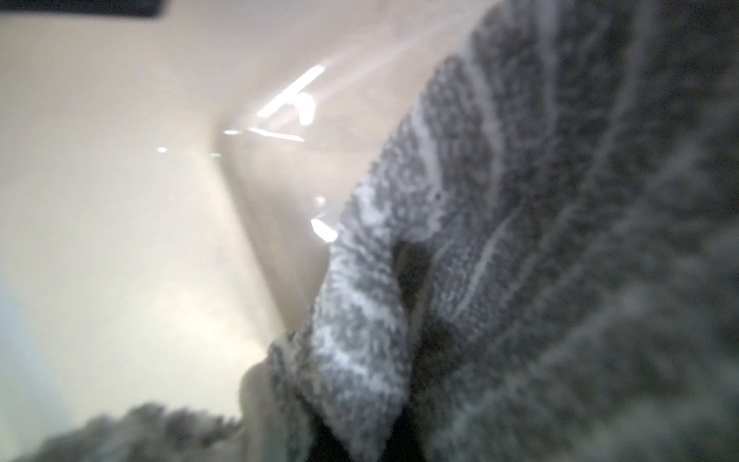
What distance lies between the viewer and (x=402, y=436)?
61 millimetres

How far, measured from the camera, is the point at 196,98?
7.8 cm

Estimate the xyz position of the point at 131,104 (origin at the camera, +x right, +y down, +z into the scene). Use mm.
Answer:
(-69, -34, 76)

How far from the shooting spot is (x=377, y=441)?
0.060 meters

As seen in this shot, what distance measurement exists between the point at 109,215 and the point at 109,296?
1.10 inches

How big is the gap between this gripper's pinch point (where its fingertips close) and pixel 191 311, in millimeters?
68

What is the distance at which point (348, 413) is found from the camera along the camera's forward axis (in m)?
0.061

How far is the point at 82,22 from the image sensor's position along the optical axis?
0.069 metres

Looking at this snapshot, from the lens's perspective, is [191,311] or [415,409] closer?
[415,409]

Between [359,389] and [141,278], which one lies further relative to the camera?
[141,278]

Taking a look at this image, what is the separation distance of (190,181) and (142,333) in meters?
0.056

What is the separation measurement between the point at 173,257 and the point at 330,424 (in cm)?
7.3

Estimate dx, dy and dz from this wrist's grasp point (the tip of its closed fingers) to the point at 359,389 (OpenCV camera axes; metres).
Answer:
(-0.002, -0.015, -0.033)

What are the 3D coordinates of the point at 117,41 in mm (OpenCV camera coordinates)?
(-68, -48, 70)

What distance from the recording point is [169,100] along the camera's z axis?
0.077 m

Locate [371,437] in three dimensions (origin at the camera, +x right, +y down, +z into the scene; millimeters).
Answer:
(1, 45, 60)

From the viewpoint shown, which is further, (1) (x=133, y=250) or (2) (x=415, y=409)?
(1) (x=133, y=250)

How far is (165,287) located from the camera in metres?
0.092

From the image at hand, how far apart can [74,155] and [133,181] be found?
0.64 inches

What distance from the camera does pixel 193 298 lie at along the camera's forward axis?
94mm

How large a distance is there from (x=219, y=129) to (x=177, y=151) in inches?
0.58

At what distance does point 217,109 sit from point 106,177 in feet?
0.133

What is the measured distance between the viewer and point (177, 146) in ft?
0.270
